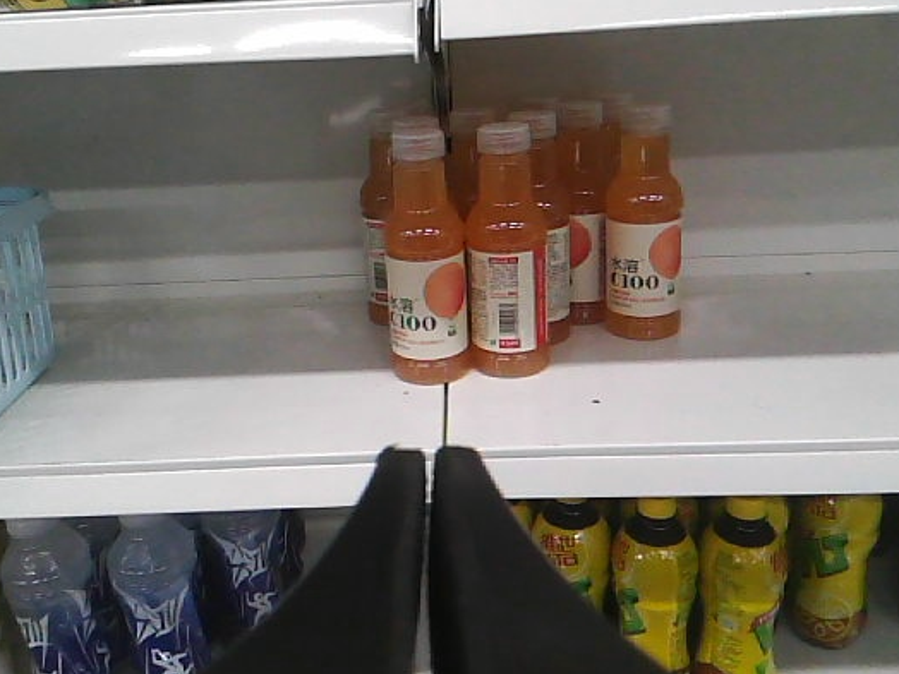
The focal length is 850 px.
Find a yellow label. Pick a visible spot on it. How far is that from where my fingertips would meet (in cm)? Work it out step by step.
Where the fingertips would meet: pixel (427, 509), depth ≈ 12.0 cm
Yellow label: pixel (654, 577), depth ≈ 66.9 cm
Ahead = object depth − fingertip depth = 66.9 − 12.0 = 54.9 cm
Right of the fingertips ≈ 17.8 cm
Down from the fingertips ≈ 18.9 cm
Distance = √(ahead² + right² + down²) = √(54.9² + 17.8² + 18.9²) = 60.7 cm
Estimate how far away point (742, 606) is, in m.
0.665
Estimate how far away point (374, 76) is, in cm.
82.4
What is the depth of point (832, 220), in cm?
85.2
